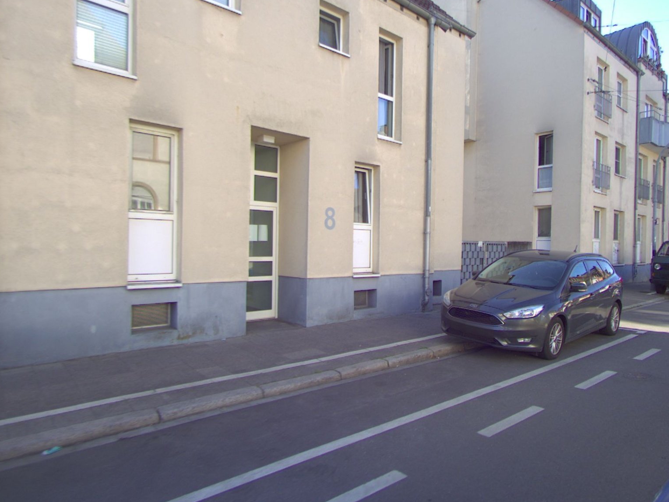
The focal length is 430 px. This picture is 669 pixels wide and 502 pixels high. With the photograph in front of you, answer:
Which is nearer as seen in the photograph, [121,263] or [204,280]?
[121,263]

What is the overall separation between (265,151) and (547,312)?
19.8 feet

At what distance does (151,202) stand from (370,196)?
14.4ft

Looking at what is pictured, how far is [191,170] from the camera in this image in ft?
21.2

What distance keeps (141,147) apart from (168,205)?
0.85 metres

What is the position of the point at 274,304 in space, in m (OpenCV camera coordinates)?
(-1.16, 1.01, 8.54)

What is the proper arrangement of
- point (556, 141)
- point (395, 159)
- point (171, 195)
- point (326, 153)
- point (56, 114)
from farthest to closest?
point (556, 141) → point (395, 159) → point (326, 153) → point (171, 195) → point (56, 114)

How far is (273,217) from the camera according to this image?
843 cm

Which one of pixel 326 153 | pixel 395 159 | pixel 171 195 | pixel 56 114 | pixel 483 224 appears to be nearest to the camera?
pixel 56 114

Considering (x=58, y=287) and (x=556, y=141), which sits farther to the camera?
(x=556, y=141)

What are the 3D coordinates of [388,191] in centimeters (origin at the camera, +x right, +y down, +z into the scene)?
(112, -119, 899)

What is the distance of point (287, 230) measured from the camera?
8350 millimetres

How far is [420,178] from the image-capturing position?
9.61 metres

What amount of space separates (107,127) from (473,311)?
221 inches

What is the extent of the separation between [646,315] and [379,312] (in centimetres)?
634

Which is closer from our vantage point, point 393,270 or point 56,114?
point 56,114

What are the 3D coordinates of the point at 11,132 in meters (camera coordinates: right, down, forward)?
(-3.71, -1.31, 5.11)

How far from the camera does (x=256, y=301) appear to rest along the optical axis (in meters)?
9.32

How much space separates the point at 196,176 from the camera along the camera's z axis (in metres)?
6.49

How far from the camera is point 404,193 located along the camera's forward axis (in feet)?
30.5

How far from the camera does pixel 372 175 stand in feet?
29.7

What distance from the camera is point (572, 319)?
21.1 feet

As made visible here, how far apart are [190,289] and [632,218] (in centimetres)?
1912
